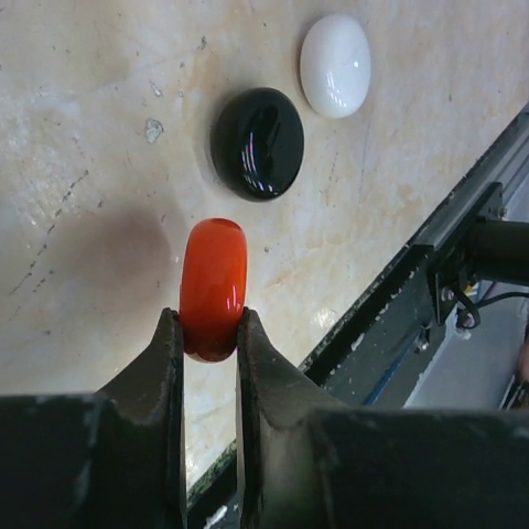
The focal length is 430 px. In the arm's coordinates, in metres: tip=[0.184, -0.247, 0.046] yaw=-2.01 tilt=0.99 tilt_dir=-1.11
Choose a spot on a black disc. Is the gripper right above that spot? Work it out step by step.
Black disc: pixel (257, 142)
Where the gripper would land: (152, 301)
Error right in the picture: about 0.037 m
Error up in the picture: about 0.064 m
Picture right, in the arm's axes = (cos(yaw), sin(yaw)) = (cos(-2.01), sin(-2.01)) = (-0.425, -0.905)
Picture up, in the arm's axes = (-sin(yaw), cos(yaw)) = (0.905, -0.425)
Move = error right * picture right + error up * picture up = 0.037 * (-0.425, -0.905) + 0.064 * (0.905, -0.425) = (0.042, -0.061) m
Target = tip + move = (0.184, -0.247) + (0.042, -0.061) = (0.226, -0.308) m
Length of the move = sqrt(0.042^2 + (-0.061)^2) = 0.074 m
Lined up (within 0.02 m)? 0.074 >= 0.02, so no
